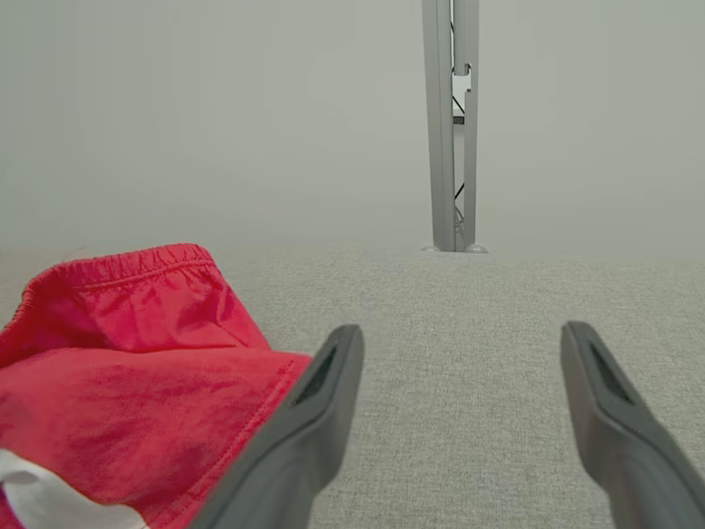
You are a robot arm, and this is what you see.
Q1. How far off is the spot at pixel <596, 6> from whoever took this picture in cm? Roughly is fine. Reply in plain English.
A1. Around 58 centimetres.

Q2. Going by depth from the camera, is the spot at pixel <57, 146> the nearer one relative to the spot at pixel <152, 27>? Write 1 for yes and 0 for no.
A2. 0

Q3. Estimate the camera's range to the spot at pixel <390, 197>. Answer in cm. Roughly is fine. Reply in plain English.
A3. It's 76 centimetres away.

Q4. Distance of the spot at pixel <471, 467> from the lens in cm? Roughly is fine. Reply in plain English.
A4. It's about 22 centimetres away.

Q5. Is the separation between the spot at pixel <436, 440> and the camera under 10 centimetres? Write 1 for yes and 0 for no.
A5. 0

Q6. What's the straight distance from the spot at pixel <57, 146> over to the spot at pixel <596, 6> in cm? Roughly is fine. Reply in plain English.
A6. 82 centimetres

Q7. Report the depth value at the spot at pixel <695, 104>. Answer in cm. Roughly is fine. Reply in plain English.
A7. Maybe 58 centimetres.

